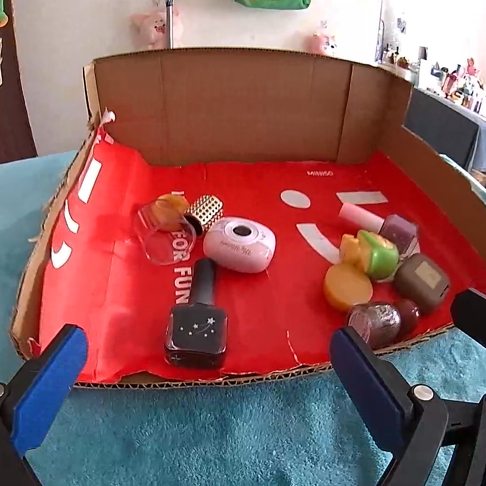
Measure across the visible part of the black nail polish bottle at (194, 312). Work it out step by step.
Physical size ≈ 3.2 cm
Endpoints: (171, 310), (227, 315)
Size in pixels = √((227 − 171)² + (315 − 310)²) = 56 px
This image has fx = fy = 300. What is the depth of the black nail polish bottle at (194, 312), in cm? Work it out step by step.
Distance = focal length × physical size / size in pixels = 300 × 3.2 / 56 = 17.1 cm
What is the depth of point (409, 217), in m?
0.27
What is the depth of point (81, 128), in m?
1.26
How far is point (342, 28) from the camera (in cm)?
103.7
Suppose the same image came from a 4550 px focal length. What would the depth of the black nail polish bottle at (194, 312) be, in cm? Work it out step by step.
Distance = focal length × physical size / size in pixels = 4550 × 3.2 / 56 = 260.0 cm
